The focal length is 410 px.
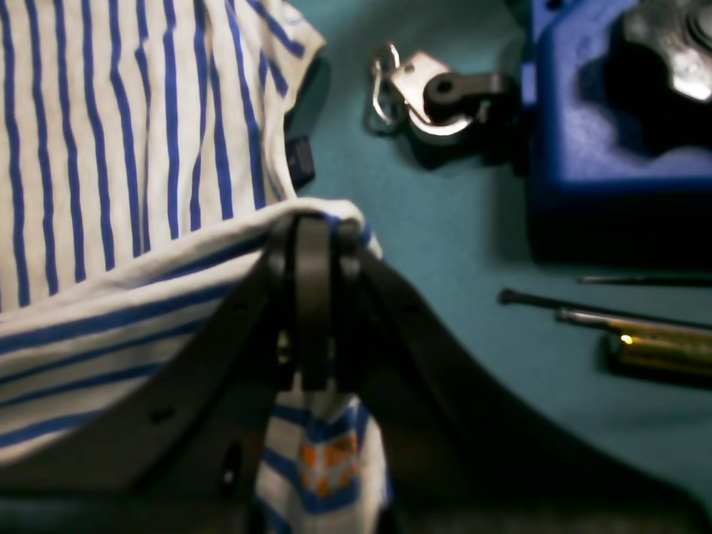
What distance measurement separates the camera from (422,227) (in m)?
0.195

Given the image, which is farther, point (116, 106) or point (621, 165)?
point (116, 106)

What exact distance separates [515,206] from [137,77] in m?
0.215

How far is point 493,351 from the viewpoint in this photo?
0.182 m

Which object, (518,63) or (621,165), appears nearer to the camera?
(621,165)

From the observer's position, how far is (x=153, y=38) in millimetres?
225

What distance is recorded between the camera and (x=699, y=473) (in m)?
0.167

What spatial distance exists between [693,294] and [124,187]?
27.3cm

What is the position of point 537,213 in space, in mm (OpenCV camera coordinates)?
(79, -23, 184)

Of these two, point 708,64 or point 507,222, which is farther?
point 507,222

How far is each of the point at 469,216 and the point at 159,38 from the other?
0.200m

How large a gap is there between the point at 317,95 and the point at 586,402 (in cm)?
19.1

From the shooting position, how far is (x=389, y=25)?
0.218 metres

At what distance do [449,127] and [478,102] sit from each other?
0.049 feet

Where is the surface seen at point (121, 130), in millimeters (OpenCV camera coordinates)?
(-131, -77, 217)

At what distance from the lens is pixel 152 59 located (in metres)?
0.222

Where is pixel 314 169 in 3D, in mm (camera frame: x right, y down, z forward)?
(-22, -49, 204)

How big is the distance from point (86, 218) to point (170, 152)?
0.195ft

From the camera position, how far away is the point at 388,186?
0.201 m

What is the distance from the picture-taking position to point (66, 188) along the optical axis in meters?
0.215

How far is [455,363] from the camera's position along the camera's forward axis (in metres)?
0.068
